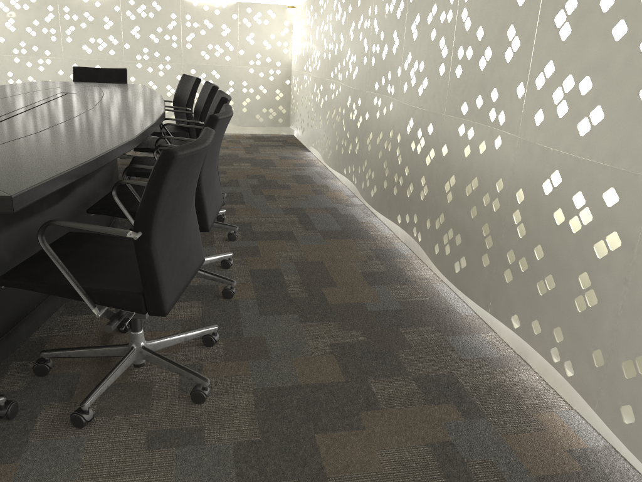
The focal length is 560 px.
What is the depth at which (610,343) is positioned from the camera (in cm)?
145

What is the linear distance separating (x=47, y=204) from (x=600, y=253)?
1844 mm

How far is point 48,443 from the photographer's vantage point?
1441 mm

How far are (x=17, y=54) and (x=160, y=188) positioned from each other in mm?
5368

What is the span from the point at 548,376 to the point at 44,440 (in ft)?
4.99

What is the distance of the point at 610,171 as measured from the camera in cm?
142

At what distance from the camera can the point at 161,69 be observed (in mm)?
5972

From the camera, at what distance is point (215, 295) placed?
232 cm

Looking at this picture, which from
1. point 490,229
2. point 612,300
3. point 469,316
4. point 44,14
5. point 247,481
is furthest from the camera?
point 44,14

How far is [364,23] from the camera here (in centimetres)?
352

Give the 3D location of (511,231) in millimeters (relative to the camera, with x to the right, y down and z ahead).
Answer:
(652, -31, 1899)

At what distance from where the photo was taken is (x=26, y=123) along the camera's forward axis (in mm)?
2201

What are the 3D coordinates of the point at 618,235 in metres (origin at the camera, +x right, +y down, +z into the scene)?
(0.75, -0.02, 1.41)

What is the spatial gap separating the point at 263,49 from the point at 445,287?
4428mm

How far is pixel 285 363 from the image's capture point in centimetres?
186

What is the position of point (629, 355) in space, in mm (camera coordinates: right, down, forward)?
(768, 285, 1383)

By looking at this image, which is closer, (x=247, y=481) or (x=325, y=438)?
(x=247, y=481)

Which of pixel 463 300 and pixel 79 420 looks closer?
pixel 79 420

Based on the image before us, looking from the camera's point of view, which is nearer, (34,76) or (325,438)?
(325,438)

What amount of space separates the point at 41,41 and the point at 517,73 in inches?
211

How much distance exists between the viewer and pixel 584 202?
164cm

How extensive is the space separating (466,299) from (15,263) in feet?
5.68

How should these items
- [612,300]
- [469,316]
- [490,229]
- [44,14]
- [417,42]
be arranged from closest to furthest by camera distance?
[612,300]
[490,229]
[469,316]
[417,42]
[44,14]
